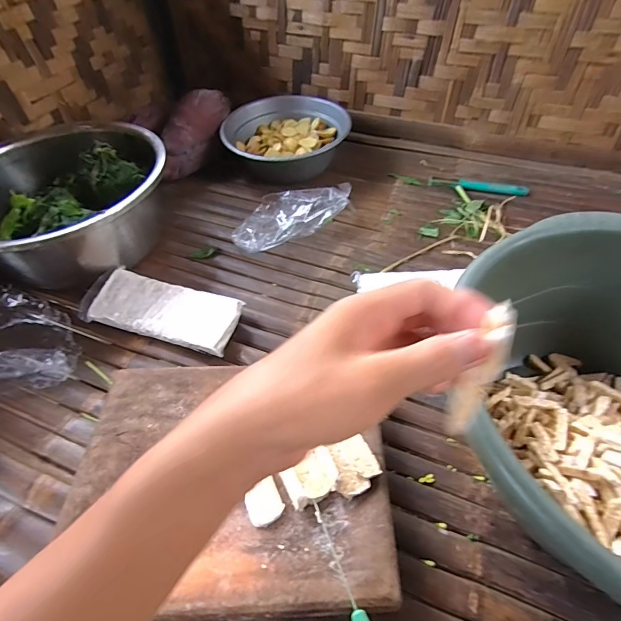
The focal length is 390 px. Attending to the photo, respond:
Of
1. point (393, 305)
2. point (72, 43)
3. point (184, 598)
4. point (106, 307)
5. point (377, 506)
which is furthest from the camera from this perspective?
point (72, 43)

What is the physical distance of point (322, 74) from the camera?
0.785 metres

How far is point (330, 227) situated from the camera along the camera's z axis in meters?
0.644

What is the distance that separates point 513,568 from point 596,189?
66.0 centimetres

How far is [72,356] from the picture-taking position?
1.612 ft

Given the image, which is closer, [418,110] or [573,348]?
[573,348]

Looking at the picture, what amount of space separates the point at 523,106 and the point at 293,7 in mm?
463

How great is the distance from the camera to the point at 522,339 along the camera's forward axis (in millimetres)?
460

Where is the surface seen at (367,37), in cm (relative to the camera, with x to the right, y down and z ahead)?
(10.5, -50.3, 71.5)

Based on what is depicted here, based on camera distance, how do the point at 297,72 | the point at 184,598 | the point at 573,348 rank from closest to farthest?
the point at 184,598 < the point at 573,348 < the point at 297,72

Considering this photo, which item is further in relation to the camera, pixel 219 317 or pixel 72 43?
pixel 72 43

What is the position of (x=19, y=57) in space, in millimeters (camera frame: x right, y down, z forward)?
(-455, -395, 606)

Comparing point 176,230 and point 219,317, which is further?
point 176,230

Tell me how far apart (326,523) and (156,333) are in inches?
11.98

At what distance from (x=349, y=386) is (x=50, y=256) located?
540 millimetres

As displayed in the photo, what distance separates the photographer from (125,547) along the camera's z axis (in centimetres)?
16.8

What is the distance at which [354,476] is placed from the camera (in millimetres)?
350

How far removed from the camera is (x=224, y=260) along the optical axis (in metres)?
0.610

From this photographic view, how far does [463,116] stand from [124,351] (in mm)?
722

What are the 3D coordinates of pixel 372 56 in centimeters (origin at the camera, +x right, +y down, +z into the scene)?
(11.8, -48.0, 73.4)

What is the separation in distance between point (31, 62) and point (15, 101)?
2.76 inches

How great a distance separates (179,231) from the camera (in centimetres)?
64.3

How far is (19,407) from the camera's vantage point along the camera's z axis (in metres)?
0.453
